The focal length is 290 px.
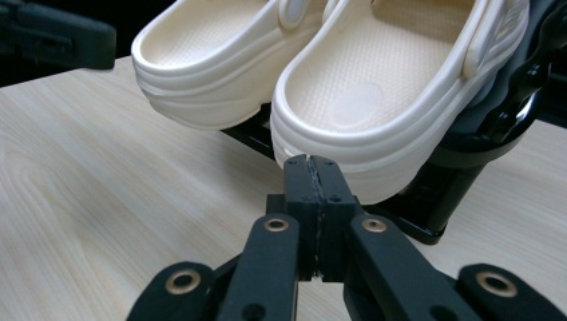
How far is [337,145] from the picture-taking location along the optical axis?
14.0 centimetres

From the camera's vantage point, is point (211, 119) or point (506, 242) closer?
point (211, 119)

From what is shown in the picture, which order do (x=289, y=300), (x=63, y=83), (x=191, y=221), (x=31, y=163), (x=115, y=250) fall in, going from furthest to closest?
1. (x=63, y=83)
2. (x=31, y=163)
3. (x=191, y=221)
4. (x=115, y=250)
5. (x=289, y=300)

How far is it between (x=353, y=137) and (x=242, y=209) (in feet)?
0.498

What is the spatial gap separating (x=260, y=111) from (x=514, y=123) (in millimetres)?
261

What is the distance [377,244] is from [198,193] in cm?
23.0

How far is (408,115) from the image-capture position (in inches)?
5.37

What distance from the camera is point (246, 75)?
7.37 inches

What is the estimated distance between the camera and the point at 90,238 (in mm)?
226

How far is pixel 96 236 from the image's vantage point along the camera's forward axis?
0.229m

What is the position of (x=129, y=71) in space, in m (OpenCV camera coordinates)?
(-0.239, -0.140, 0.450)

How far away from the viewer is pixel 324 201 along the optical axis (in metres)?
0.081

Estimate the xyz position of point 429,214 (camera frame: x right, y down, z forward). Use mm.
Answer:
(123, 44, 241)

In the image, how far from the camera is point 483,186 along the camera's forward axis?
1.028 feet

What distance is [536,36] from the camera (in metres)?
0.229

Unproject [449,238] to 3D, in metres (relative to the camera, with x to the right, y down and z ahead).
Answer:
(0.148, 0.069, 0.255)

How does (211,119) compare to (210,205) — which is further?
(210,205)

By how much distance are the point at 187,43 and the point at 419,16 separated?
16.6 centimetres

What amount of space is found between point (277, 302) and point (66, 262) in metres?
0.229

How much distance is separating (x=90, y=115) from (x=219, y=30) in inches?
9.30

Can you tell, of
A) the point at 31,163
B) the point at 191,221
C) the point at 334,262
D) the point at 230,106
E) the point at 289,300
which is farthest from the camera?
the point at 31,163

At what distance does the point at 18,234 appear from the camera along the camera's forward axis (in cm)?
22.4
